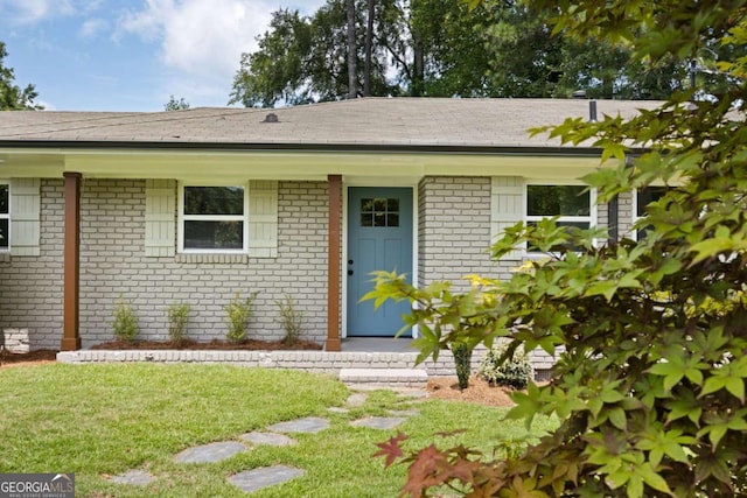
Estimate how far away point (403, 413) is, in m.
5.582
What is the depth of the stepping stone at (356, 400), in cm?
608.8
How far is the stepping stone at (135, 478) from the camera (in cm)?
370.3
